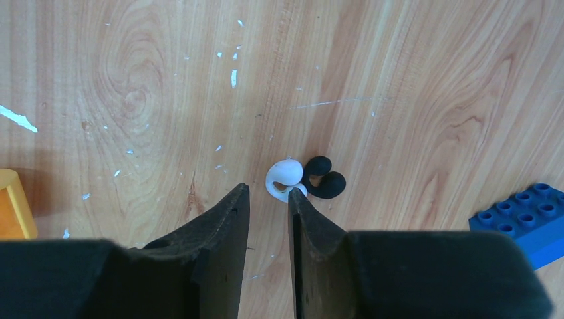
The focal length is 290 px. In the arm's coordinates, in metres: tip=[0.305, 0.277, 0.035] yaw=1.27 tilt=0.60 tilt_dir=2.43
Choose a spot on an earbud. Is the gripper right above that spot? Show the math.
Earbud: pixel (330, 189)
Going straight down, the gripper lands at: (260, 178)
Error right in the picture ≈ 0.039 m
Error up in the picture ≈ -0.007 m
Picture right, in the arm's axes = (cos(yaw), sin(yaw)) = (cos(1.27), sin(1.27)) = (0.296, 0.955)
Picture up, in the arm's axes = (-sin(yaw), cos(yaw)) = (-0.955, 0.296)
Move = error right × picture right + error up × picture up = 0.039 × (0.296, 0.955) + (-0.007) × (-0.955, 0.296) = (0.018, 0.035) m
Target = tip + move = (0.305, 0.277) + (0.018, 0.035) = (0.323, 0.312) m
Length of the move = √(0.018² + 0.035²) = 0.039 m
Lined up (within 0.02 m)? 0.039 ≥ 0.02, so no
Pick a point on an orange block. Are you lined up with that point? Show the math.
Orange block: pixel (18, 228)
Going straight down, the gripper lands at: (260, 178)
Error right in the picture ≈ -0.111 m
Error up in the picture ≈ -0.002 m
Picture right, in the arm's axes = (cos(yaw), sin(yaw)) = (cos(1.27), sin(1.27)) = (0.296, 0.955)
Picture up, in the arm's axes = (-sin(yaw), cos(yaw)) = (-0.955, 0.296)
Move = error right × picture right + error up × picture up = -0.111 × (0.296, 0.955) + (-0.002) × (-0.955, 0.296) = (-0.031, -0.107) m
Target = tip + move = (0.305, 0.277) + (-0.031, -0.107) = (0.274, 0.170) m
Length of the move = √((-0.031)² + (-0.107)²) = 0.111 m
Lined up (within 0.02 m)? 0.111 ≥ 0.02, so no
